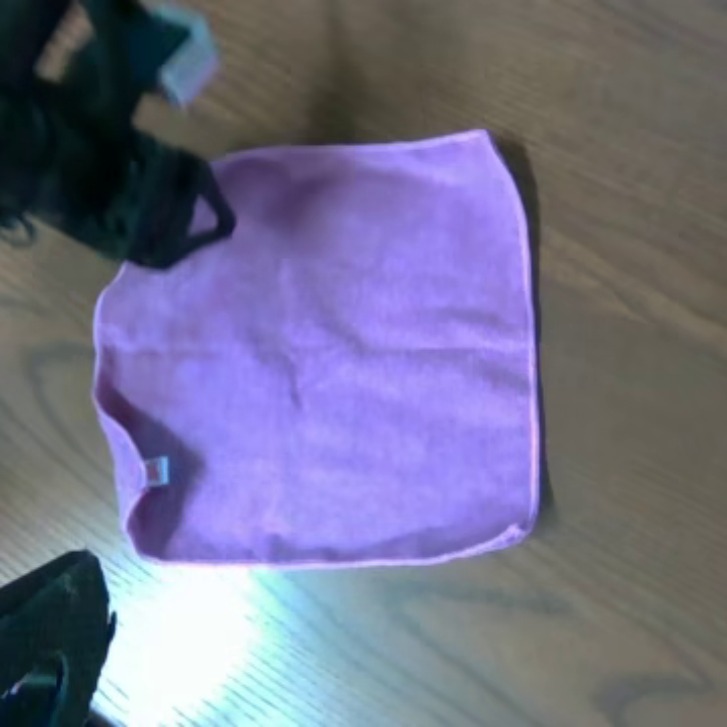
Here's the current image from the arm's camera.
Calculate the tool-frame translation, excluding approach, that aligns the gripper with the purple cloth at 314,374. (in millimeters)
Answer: 69 left, 119 down
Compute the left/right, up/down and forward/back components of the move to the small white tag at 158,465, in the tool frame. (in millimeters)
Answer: 173 left, 173 down, 295 forward
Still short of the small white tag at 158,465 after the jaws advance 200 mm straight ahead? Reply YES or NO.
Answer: YES
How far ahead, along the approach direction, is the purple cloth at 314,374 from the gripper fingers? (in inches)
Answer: 12.7
